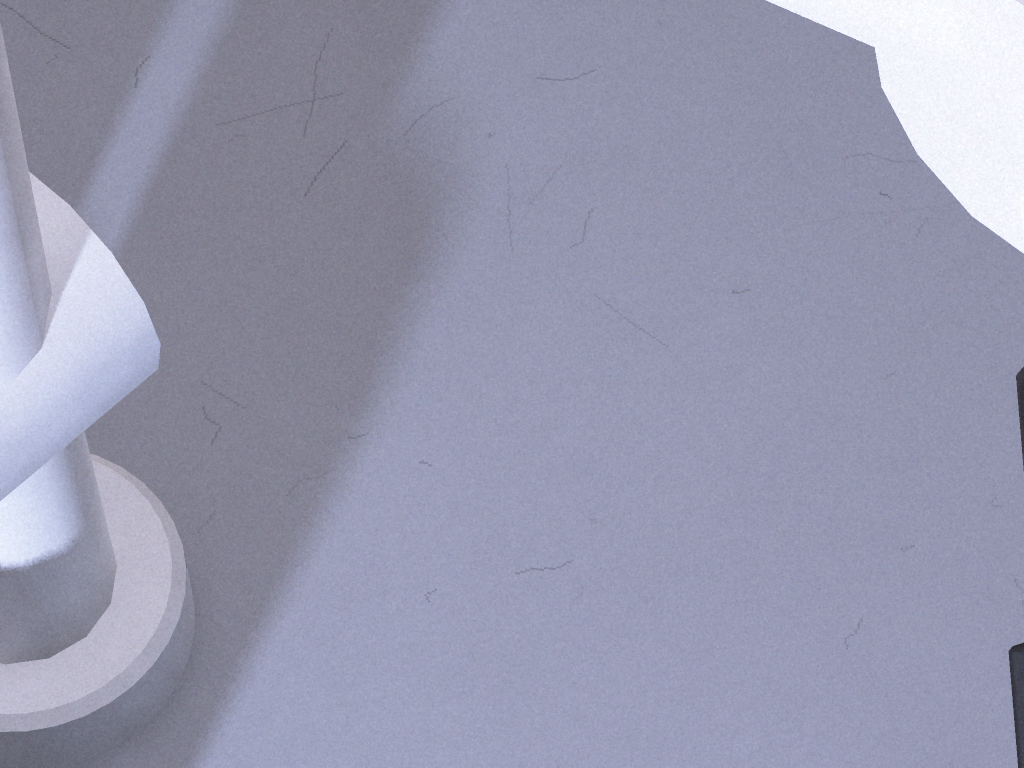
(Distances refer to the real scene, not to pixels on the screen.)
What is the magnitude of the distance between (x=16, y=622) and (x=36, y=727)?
3.5 cm

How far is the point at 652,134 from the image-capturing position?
1285 millimetres

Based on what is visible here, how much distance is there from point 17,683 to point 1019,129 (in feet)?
1.585

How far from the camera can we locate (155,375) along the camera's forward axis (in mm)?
1238

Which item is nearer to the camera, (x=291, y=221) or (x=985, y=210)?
(x=985, y=210)

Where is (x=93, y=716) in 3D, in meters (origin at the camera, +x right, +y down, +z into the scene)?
(-0.128, 0.101, 1.139)

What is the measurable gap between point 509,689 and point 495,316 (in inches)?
5.52

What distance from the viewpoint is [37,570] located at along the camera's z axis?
1.101 metres

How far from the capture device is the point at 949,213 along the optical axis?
126.3 centimetres

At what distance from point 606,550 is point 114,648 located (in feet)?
0.536

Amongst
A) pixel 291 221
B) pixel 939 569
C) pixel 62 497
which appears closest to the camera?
pixel 62 497

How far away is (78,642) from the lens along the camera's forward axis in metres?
1.145

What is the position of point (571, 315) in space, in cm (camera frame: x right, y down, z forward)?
(2.0, -2.3, 124.6)

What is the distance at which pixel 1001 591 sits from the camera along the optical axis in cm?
118.5

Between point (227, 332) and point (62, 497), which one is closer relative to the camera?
point (62, 497)

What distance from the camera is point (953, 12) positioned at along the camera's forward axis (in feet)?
2.431

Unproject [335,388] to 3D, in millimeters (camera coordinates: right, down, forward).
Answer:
(-58, 1, 1233)

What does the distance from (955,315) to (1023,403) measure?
47.6 cm

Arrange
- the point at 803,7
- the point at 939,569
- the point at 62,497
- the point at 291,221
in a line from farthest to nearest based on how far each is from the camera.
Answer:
the point at 291,221
the point at 939,569
the point at 62,497
the point at 803,7

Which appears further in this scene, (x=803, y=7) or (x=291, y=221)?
(x=291, y=221)

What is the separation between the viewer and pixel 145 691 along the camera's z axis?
1150 mm

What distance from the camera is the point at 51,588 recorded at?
111.3cm

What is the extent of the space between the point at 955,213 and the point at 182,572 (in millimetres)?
296
